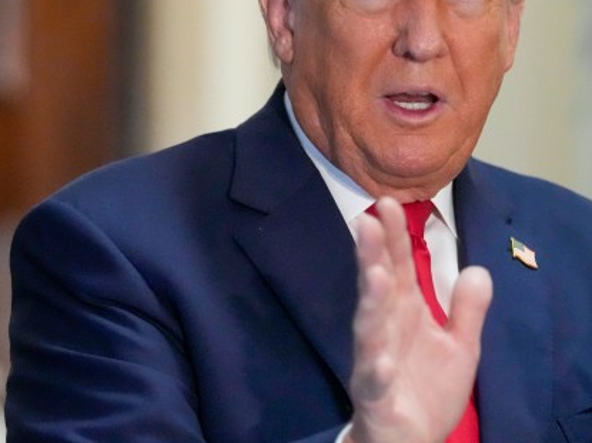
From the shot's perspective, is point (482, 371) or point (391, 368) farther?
point (482, 371)

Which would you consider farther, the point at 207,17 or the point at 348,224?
the point at 207,17

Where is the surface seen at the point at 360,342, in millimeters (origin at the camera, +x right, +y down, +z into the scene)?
(50, 95, 3079)

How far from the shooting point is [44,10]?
10197 millimetres

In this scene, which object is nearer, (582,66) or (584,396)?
(584,396)

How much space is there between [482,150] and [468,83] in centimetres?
409

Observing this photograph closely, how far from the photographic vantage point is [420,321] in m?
3.18

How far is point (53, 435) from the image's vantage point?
140 inches

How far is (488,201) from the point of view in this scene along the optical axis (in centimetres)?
409

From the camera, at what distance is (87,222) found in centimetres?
374

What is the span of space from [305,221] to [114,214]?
19cm

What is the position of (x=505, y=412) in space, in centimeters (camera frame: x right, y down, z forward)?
(20, 18, 376)

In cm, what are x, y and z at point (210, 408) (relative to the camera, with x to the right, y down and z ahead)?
(-8, 17, 364)

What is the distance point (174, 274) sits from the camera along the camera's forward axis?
3.72 meters

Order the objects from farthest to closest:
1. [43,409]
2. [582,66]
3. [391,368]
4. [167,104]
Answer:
[167,104] → [582,66] → [43,409] → [391,368]

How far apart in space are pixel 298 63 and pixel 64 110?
6259mm

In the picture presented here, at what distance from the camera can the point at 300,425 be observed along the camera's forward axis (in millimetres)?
3639

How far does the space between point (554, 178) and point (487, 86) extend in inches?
156

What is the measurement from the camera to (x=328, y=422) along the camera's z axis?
3.64m

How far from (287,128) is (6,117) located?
6.24 metres

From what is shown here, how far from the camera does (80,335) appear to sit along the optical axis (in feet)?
11.9

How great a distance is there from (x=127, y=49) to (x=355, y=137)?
21.1ft

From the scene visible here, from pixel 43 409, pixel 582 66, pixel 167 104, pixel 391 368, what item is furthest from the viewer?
pixel 167 104
